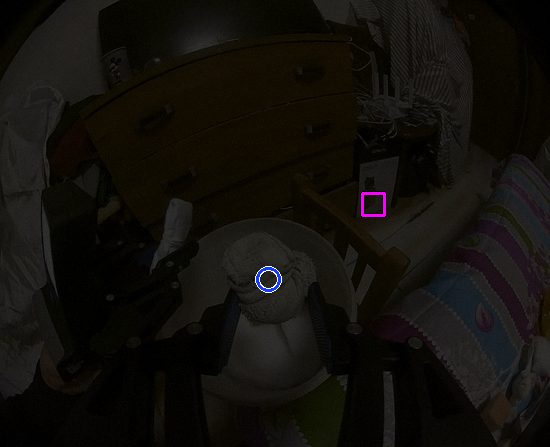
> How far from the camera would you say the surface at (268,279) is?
10.5 cm.
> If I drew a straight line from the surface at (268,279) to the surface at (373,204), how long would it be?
98.1 cm.
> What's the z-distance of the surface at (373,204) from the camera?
94.2 cm.
